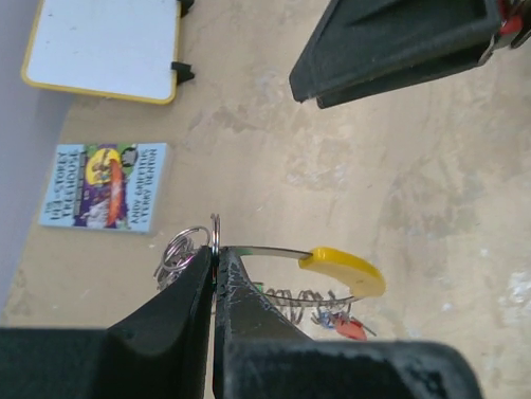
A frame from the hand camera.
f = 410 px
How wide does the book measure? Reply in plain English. Approximately 5.2 inches.
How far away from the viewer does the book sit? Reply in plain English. It's about 23.7 inches away.
